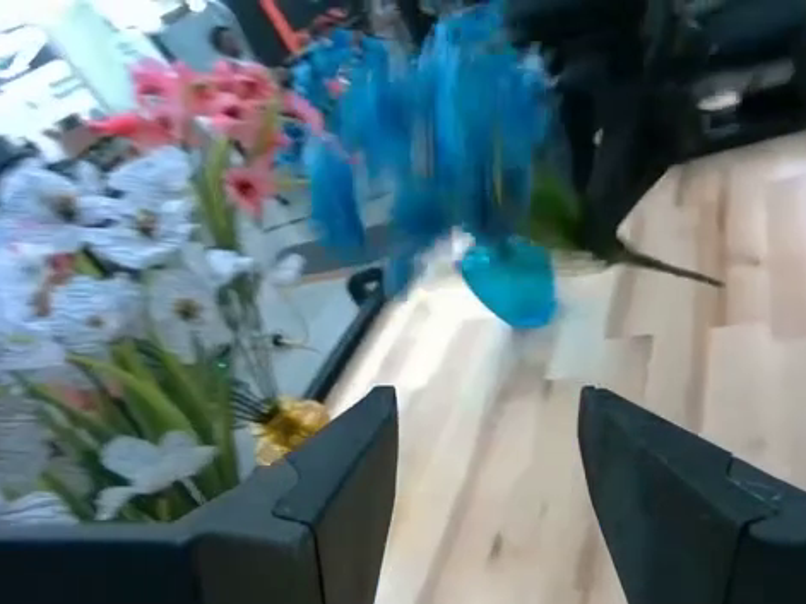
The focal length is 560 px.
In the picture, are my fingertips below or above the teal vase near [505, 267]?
Below.
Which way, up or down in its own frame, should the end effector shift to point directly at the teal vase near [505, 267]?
Down.
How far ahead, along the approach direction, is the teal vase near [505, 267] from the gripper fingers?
40.3 cm.
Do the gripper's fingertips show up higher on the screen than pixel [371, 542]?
Yes.
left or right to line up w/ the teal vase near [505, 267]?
Right.
